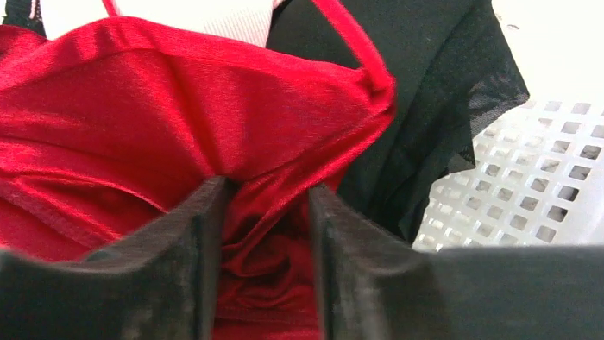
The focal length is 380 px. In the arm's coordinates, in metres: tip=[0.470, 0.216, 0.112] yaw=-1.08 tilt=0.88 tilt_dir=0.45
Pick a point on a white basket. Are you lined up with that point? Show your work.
White basket: pixel (551, 190)
Spot straight below the gripper: (264, 183)
Gap right in the picture ≈ 0.134 m
Gap up in the picture ≈ -0.007 m
Picture right, in the arm's axes = (cos(yaw), sin(yaw)) = (cos(-1.08), sin(-1.08)) = (0.471, -0.882)
Picture up, in the arm's axes = (-sin(yaw), cos(yaw)) = (0.882, 0.471)
Move = gap right × picture right + gap up × picture up = 0.134 × (0.471, -0.882) + (-0.007) × (0.882, 0.471) = (0.057, -0.121) m
Target = tip + move = (0.470, 0.216) + (0.057, -0.121) = (0.527, 0.095) m
Distance to move = √(0.057² + (-0.121)²) = 0.134 m
Lined up (within 0.02 m)? 0.134 ≥ 0.02, so no
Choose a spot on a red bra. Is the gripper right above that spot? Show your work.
Red bra: pixel (78, 126)
Spot straight below the gripper: (264, 183)
Gap right in the picture ≈ -0.067 m
Gap up in the picture ≈ 0.022 m
Picture right, in the arm's axes = (cos(yaw), sin(yaw)) = (cos(-1.08), sin(-1.08)) = (0.471, -0.882)
Picture up, in the arm's axes = (-sin(yaw), cos(yaw)) = (0.882, 0.471)
Move = gap right × picture right + gap up × picture up = -0.067 × (0.471, -0.882) + 0.022 × (0.882, 0.471) = (-0.012, 0.069) m
Target = tip + move = (0.470, 0.216) + (-0.012, 0.069) = (0.458, 0.285) m
Distance to move = √((-0.012)² + 0.069²) = 0.070 m
Lined up (within 0.02 m)? 0.070 ≥ 0.02, so no
